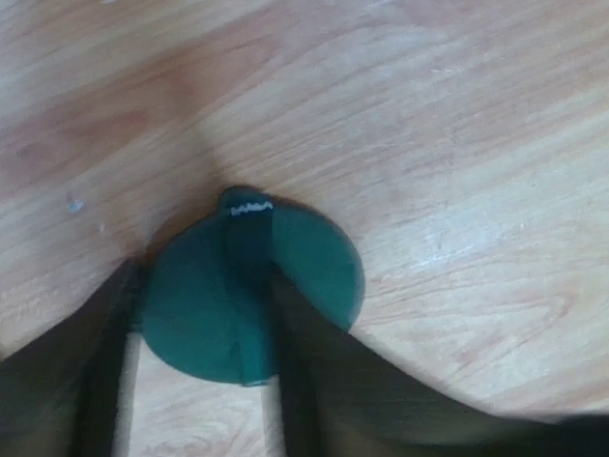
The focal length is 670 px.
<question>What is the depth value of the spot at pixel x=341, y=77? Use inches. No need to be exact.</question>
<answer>about 5 in</answer>
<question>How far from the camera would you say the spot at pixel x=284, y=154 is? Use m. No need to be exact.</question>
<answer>about 0.14 m</answer>
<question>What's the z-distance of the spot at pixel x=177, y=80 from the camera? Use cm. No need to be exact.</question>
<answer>about 12 cm</answer>
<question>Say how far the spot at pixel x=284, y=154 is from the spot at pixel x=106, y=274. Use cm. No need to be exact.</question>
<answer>about 5 cm</answer>
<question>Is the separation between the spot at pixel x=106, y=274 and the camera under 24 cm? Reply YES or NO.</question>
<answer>YES</answer>
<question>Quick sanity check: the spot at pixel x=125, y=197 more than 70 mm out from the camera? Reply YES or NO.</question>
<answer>YES</answer>
